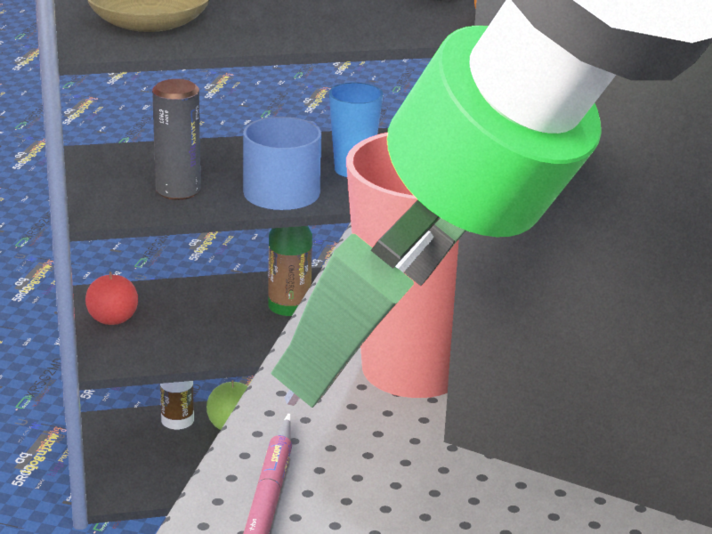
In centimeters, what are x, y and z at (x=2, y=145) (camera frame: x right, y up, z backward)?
(-65.9, 22.6, -290.7)

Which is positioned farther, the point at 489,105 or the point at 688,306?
the point at 688,306

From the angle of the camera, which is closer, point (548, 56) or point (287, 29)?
point (548, 56)

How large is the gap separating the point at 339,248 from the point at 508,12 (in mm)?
92

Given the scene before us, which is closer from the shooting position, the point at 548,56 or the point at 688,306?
the point at 548,56

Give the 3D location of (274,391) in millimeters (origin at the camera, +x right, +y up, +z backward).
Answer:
(-40, -60, -758)

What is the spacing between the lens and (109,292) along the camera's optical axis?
1928 millimetres

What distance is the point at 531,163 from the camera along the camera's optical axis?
1.636 ft

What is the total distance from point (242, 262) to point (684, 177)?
196.2cm

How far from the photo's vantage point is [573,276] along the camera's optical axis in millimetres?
654

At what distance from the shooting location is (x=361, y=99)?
1899 mm

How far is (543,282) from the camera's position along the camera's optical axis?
26.09 inches

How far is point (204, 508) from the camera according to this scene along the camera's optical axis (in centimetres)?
67.7

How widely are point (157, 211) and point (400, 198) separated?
1.136 meters

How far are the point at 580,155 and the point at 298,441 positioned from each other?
263 millimetres

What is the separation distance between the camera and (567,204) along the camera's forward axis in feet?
2.103

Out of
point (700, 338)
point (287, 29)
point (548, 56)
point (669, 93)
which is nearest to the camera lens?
point (548, 56)

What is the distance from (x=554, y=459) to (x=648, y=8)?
32.3 cm

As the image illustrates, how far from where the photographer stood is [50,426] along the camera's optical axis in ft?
6.996

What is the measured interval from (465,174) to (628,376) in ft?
0.629

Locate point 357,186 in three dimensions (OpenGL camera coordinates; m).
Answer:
(0.001, 0.037, -0.710)

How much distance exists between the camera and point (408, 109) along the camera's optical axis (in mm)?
523

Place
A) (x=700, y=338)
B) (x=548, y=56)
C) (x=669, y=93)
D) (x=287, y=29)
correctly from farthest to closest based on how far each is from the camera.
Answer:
(x=287, y=29) → (x=700, y=338) → (x=669, y=93) → (x=548, y=56)
